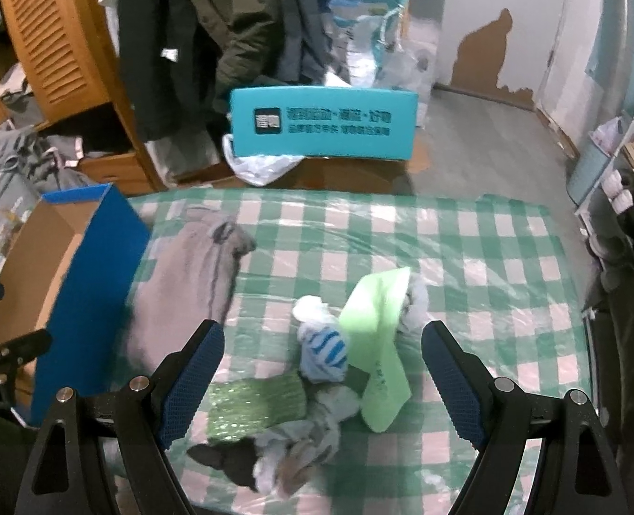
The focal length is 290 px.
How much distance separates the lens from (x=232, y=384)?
268 mm

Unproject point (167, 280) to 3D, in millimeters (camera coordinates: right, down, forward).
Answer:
(-163, 26, 285)

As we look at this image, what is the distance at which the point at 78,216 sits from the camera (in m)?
0.355

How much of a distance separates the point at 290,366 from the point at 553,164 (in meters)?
1.436

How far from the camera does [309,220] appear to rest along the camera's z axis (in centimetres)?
37.5

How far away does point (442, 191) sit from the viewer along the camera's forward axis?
89.4cm

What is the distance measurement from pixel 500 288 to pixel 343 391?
0.229m

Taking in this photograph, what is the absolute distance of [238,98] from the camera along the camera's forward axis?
1.491 feet

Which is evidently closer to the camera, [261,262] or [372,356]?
[372,356]

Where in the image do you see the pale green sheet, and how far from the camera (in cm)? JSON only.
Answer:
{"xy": [378, 349], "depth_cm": 25.8}

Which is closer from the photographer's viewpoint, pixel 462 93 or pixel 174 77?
pixel 174 77

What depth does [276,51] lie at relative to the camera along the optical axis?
424mm

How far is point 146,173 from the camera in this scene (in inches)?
32.11

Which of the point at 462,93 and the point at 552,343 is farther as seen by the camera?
the point at 462,93

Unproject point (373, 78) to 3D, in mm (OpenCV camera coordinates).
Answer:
(102, -330, 453)

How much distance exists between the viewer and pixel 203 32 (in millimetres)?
431

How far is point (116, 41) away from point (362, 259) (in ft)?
2.531

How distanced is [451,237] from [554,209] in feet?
2.980
